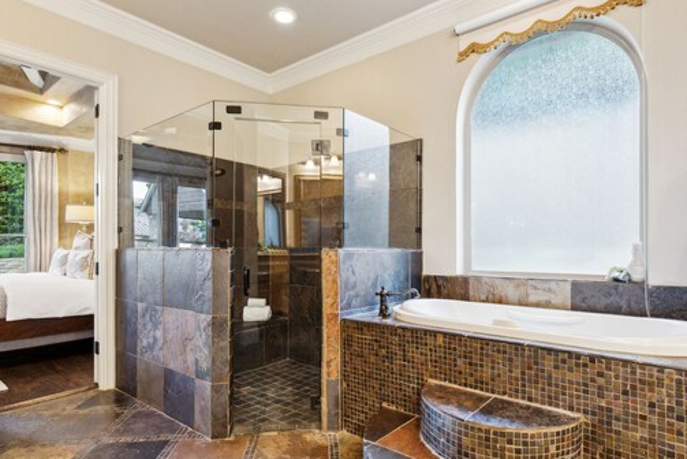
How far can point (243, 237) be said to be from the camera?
2720 millimetres

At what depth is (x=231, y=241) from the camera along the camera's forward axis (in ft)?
8.24

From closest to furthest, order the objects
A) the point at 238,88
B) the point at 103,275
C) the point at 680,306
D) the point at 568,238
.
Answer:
the point at 680,306, the point at 568,238, the point at 103,275, the point at 238,88

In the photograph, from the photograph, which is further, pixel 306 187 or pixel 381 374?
pixel 306 187

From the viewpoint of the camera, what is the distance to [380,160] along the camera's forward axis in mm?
2882

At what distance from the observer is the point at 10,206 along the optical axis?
587 centimetres

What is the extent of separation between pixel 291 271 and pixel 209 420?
1.09m

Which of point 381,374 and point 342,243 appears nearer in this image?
point 381,374

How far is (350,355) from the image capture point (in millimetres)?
2187

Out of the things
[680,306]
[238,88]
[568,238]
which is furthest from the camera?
[238,88]

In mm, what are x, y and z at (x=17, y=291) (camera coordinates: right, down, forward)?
(-2748, 530, 3500)

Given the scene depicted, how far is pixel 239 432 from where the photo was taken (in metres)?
2.17

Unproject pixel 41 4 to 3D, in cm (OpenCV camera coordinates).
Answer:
(-187, -139, 263)

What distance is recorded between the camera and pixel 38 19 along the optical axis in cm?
263

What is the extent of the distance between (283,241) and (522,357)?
5.97ft

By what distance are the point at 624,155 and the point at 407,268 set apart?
4.77ft

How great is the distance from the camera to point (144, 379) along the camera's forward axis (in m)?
2.60

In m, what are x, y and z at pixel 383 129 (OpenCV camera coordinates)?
(0.29, -0.72, 2.93)

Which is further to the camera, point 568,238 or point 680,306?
point 568,238

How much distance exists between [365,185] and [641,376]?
1866 mm

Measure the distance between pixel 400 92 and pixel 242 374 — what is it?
2.27 meters

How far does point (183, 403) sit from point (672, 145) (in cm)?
295

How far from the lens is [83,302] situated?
12.4 feet
